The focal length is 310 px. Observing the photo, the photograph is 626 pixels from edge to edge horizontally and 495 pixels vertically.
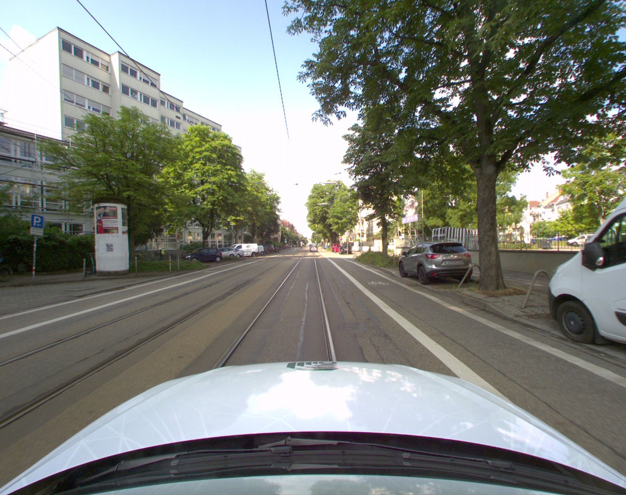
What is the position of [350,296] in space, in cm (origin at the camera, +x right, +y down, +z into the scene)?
(113, 147, 937)

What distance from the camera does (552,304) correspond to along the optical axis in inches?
215

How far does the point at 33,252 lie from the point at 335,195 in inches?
2242

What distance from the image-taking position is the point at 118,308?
8258 mm

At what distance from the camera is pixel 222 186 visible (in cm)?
2926

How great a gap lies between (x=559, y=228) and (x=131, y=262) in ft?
62.9

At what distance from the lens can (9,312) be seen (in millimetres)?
8013

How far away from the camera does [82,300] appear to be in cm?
993

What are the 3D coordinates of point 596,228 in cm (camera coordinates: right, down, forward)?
(415, -28, 455)

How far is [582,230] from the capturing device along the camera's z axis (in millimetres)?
4676

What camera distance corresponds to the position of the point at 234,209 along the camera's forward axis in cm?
3236

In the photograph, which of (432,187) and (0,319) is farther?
(432,187)

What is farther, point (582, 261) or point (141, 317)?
point (141, 317)

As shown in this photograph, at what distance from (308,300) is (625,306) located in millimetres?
6296

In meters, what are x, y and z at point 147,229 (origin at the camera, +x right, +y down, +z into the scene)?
(-11.37, -1.21, 20.76)

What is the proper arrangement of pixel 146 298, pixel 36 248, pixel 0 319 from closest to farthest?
pixel 0 319 < pixel 146 298 < pixel 36 248

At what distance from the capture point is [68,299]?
1005 cm

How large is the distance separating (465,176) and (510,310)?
4.31 metres

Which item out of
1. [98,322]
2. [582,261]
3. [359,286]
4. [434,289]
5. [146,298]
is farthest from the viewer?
[359,286]

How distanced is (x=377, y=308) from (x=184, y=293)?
6.97 metres

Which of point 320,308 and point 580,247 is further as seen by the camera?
point 320,308

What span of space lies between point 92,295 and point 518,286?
43.4ft

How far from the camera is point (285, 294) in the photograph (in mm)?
9900
